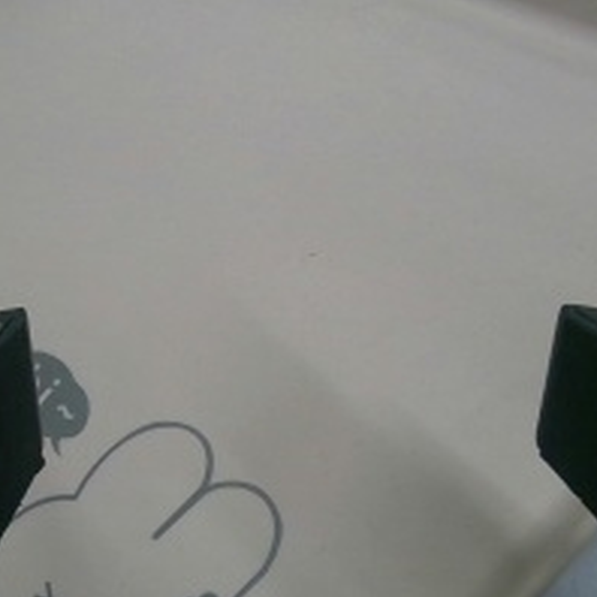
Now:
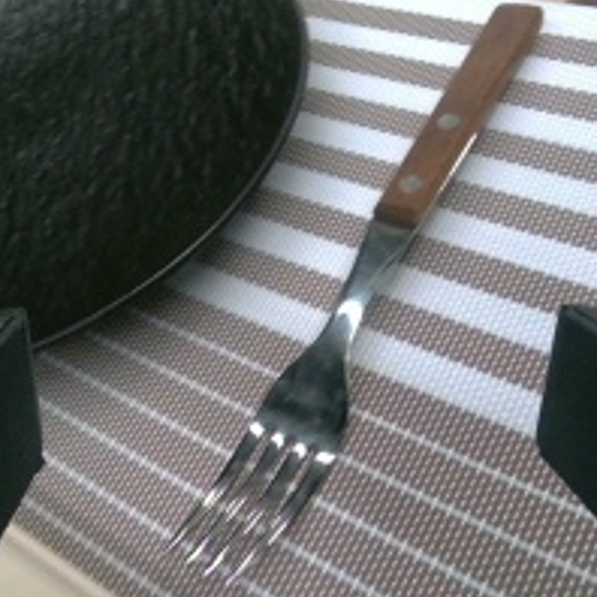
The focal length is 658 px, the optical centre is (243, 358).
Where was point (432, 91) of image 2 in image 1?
out of view
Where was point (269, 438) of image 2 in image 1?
out of view
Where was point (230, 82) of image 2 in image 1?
out of view
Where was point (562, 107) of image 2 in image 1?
out of view
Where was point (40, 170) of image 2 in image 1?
out of view
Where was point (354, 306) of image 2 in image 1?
out of view
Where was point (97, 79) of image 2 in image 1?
out of view
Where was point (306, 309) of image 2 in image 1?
out of view
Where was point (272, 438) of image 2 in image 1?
out of view
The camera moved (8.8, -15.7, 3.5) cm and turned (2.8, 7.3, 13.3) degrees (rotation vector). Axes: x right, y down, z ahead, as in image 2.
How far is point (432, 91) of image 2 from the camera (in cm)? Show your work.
In image 1: out of view, so can't triangulate
Estimated depth ≈ 21.6 cm
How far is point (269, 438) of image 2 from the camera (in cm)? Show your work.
In image 1: out of view, so can't triangulate
Estimated depth ≈ 17.2 cm
